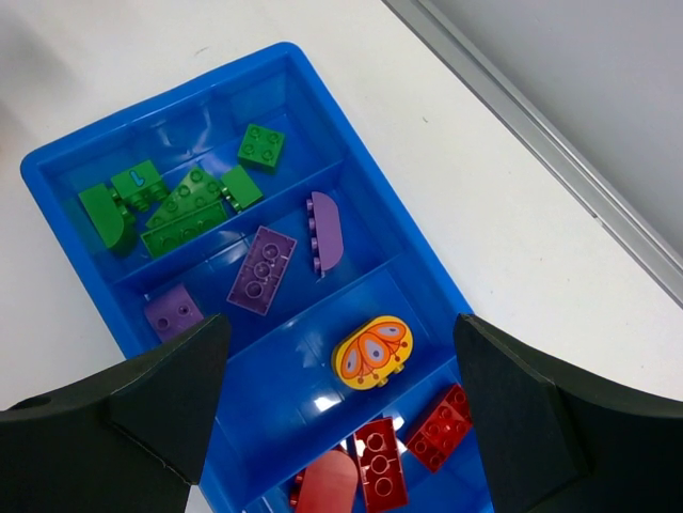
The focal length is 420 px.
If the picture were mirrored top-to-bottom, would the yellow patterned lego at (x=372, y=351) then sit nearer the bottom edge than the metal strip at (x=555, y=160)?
no
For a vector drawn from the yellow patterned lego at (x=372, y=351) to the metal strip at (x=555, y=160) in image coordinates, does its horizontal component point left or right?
right
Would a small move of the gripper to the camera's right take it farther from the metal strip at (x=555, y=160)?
no
